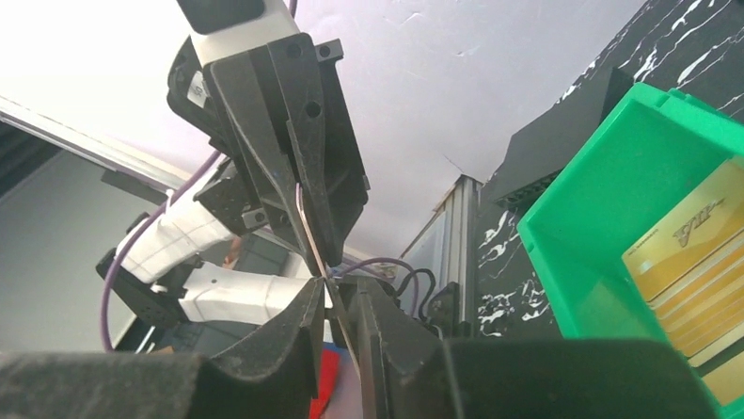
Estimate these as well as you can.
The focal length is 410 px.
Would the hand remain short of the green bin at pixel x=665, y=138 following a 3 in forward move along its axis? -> Yes.
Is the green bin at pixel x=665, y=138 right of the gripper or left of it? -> right
